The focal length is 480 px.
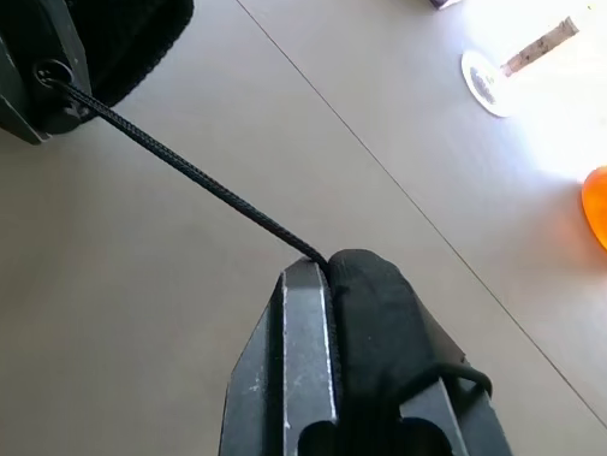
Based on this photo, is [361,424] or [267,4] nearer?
[361,424]

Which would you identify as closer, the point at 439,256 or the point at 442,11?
the point at 439,256

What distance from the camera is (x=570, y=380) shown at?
0.349 metres

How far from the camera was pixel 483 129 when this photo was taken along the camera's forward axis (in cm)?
41.0

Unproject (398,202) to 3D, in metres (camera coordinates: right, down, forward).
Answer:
(0.058, -0.015, 0.297)

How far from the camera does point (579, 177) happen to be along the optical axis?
50.6 centimetres

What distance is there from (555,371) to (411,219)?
0.527ft

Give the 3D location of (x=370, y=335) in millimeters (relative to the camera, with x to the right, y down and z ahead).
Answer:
(9, 15, 66)

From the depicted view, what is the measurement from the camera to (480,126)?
40.8 cm

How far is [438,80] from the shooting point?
0.390m

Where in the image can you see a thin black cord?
(194,172)

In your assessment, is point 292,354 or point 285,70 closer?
point 292,354

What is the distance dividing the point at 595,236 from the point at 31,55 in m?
0.514

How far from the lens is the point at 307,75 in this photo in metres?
0.283

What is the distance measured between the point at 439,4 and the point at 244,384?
0.446 meters

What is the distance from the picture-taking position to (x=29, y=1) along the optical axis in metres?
0.095

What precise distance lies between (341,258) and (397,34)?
1.099ft

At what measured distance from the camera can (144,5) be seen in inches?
5.39
